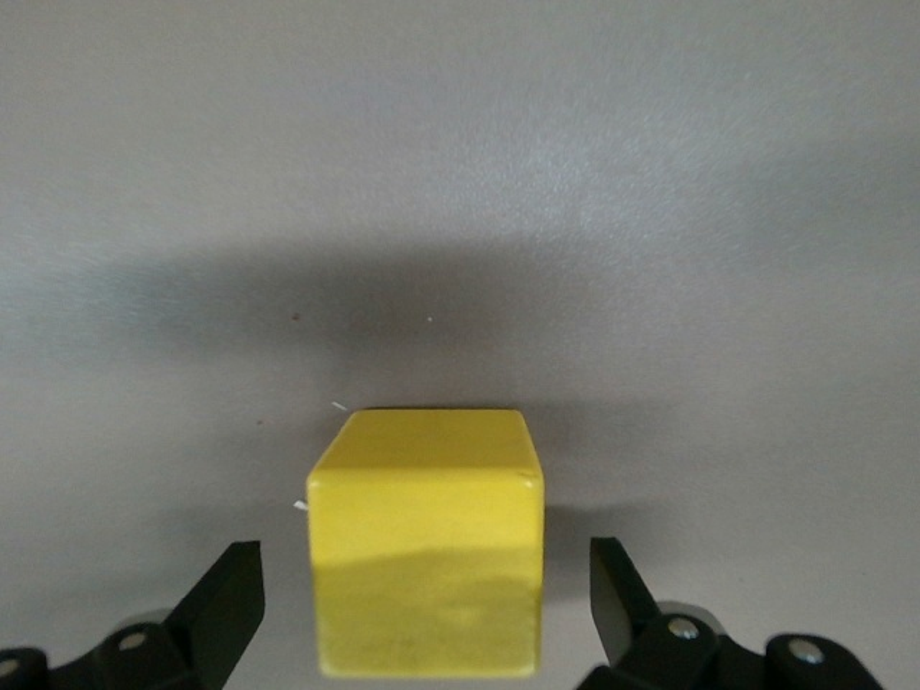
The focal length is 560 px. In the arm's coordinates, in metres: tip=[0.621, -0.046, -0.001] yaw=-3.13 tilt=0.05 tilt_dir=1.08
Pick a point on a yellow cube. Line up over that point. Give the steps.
Yellow cube: at (429, 539)
Where the gripper would land: (426, 549)
Gap right in the picture ≈ 0.003 m
Gap up in the picture ≈ 0.025 m
Picture right, in the arm's axes = (cos(yaw), sin(yaw)) = (cos(-3.13), sin(-3.13)) = (-1.000, -0.012)
Picture up, in the arm's axes = (-sin(yaw), cos(yaw)) = (0.012, -1.000)
Move = gap right × picture right + gap up × picture up = 0.003 × (-1.000, -0.012) + 0.025 × (0.012, -1.000) = (-0.003, -0.025) m
Target = tip + move = (0.621, -0.046) + (-0.003, -0.025) = (0.618, -0.071) m
Length of the move = √((-0.003)² + (-0.025)²) = 0.025 m
Lined up already (within 0.02 m)? 0.025 ≥ 0.02, so no
